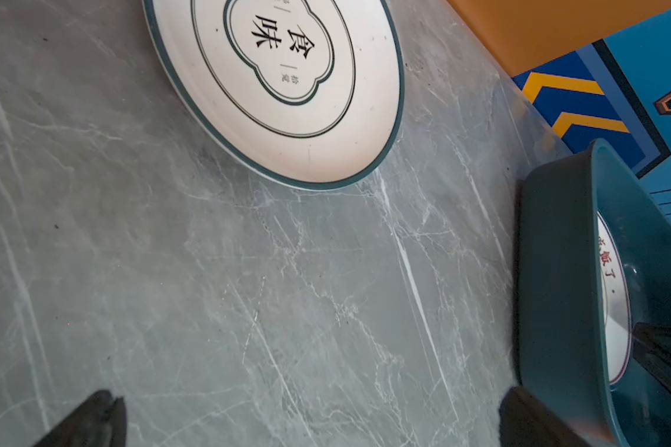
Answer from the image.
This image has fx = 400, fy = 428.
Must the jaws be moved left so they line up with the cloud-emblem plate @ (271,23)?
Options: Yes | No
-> Yes
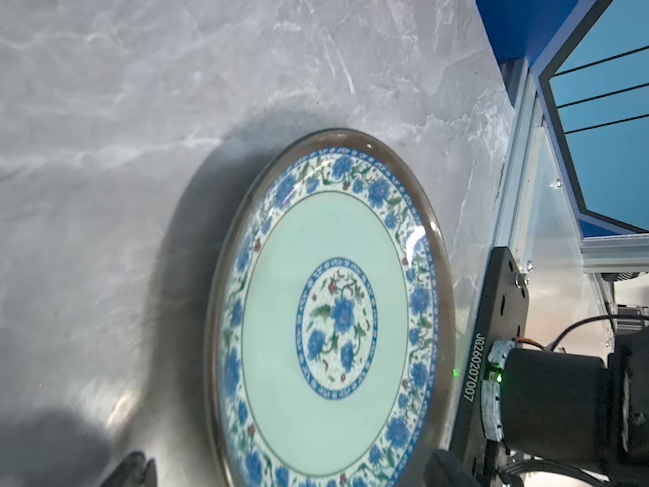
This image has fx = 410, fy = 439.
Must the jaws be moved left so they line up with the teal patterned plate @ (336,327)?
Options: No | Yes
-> No
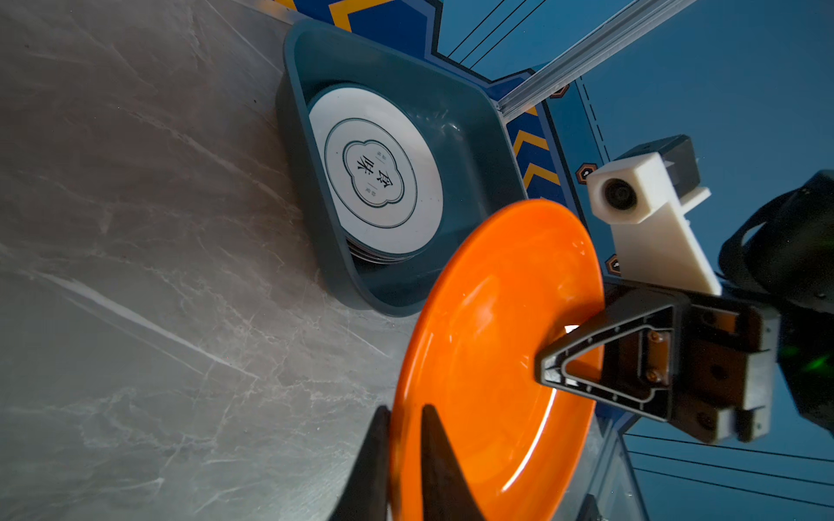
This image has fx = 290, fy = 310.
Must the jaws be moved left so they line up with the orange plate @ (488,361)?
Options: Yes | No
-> No
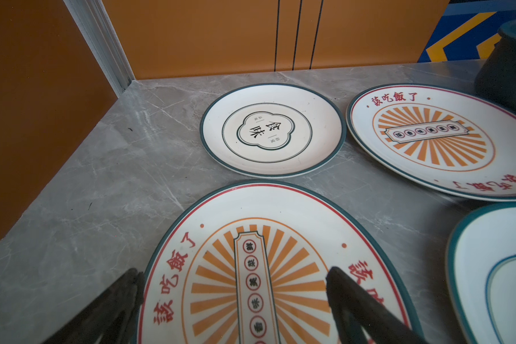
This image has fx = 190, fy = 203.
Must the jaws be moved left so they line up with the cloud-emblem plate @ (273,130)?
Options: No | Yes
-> No
